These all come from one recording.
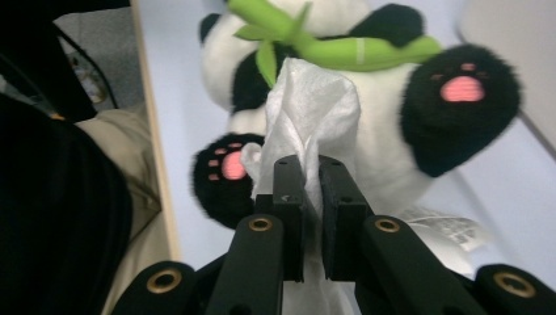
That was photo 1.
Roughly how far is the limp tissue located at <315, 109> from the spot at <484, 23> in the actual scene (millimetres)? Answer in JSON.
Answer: {"value_mm": 248}
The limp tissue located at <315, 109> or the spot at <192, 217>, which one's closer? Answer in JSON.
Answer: {"value": "limp tissue located at <315, 109>"}
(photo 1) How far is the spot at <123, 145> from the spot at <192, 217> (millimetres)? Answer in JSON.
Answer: {"value_mm": 216}
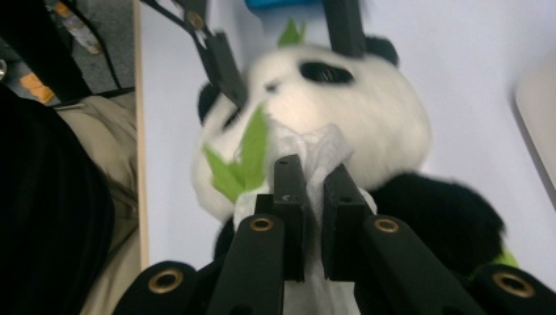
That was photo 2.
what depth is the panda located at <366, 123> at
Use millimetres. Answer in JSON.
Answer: {"value_mm": 130}
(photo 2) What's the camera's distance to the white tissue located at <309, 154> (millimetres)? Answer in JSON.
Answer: {"value_mm": 104}
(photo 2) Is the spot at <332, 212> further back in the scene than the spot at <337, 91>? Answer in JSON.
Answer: {"value": false}
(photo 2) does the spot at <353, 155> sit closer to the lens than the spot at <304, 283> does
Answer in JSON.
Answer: {"value": false}
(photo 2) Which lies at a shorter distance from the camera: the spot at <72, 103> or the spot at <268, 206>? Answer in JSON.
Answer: {"value": "spot at <268, 206>"}
